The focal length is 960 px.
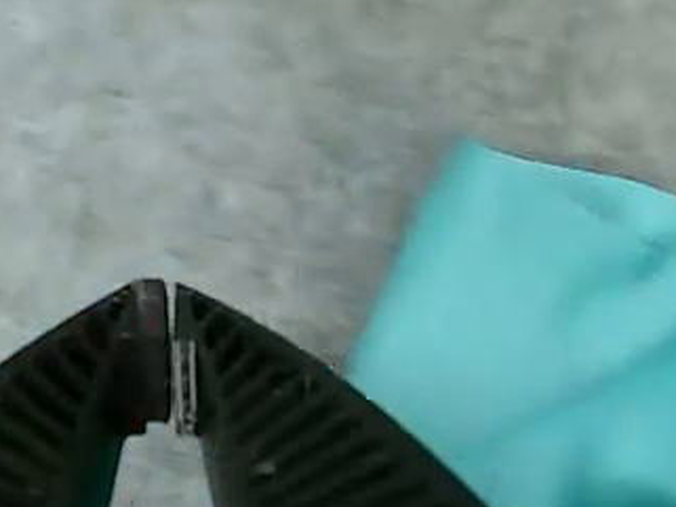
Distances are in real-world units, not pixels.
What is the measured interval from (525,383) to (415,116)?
6.8 centimetres

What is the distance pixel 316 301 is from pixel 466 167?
0.155 feet

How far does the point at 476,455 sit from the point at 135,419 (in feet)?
0.43

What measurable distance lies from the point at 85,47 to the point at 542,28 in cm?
10.9

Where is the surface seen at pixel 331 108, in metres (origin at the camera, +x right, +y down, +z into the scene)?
(-0.001, -0.034, 0.222)

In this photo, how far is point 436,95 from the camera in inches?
9.02

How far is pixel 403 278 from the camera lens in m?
0.23

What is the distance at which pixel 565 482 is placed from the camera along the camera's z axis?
0.796 ft

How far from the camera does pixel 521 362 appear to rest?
0.24 metres

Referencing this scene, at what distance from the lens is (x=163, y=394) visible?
0.398 feet

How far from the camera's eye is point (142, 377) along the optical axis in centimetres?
11.9

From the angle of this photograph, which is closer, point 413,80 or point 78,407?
point 78,407

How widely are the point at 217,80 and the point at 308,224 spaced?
0.130 feet

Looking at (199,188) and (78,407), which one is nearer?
(78,407)

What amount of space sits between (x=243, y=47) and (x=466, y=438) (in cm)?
10.5

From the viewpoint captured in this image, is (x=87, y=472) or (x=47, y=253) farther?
(x=47, y=253)

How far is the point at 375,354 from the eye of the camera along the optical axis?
0.23 metres

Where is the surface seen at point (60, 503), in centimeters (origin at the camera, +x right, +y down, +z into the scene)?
(-2.6, 2.4, 9.0)

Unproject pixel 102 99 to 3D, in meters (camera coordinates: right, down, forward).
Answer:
(-0.052, -0.034, 0.208)

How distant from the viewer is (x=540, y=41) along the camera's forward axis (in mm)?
235

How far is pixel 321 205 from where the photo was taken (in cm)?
22.5
